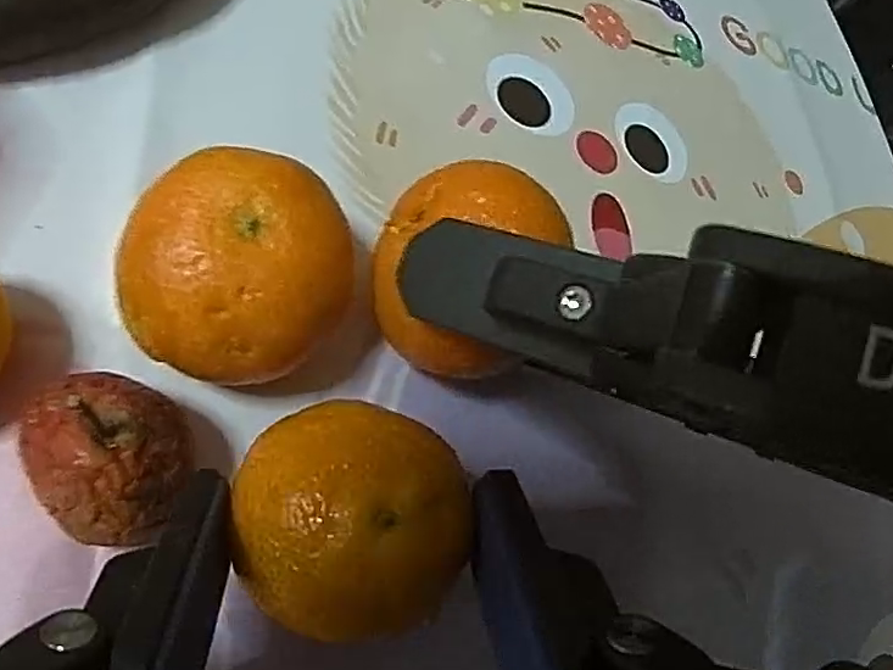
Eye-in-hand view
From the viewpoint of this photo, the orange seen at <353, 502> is 107 millimeters away.
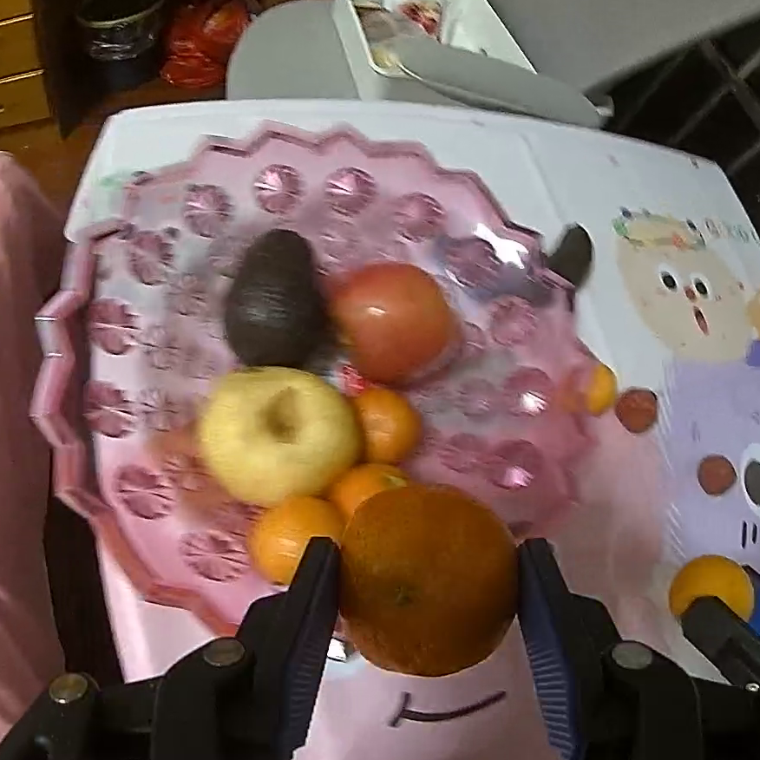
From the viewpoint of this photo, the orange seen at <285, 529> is 207 millimeters away.
